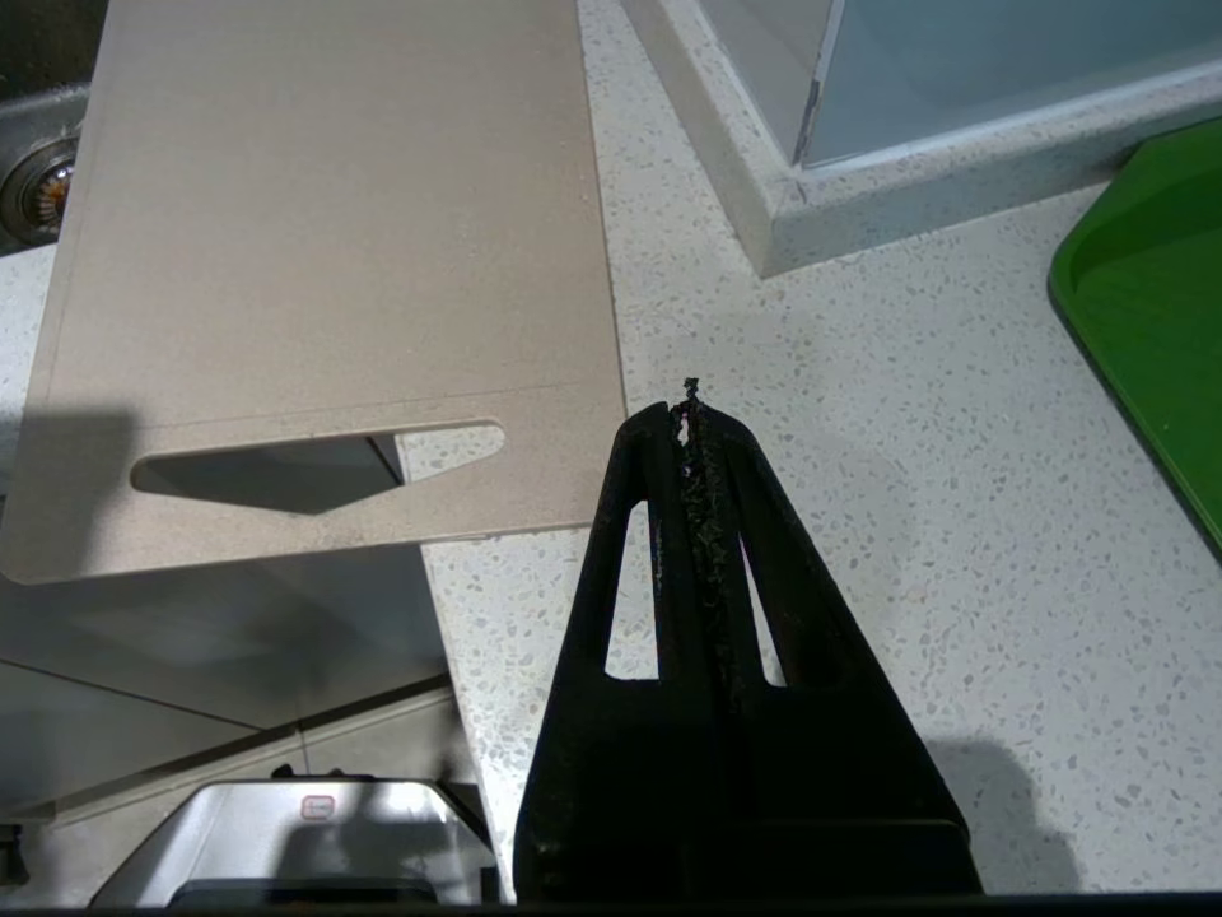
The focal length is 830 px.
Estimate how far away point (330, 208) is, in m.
0.394
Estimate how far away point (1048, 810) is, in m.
0.284
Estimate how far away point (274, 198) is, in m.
0.397
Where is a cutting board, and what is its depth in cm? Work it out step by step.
Position in the image: (322, 231)
Edges: (49, 292), (611, 292)
Apparent size = 611 - 49 = 562 px
True size: about 26.0 cm
Distance = focal length * true size / apparent size = 830 * 26.0 / 562 = 38.4 cm
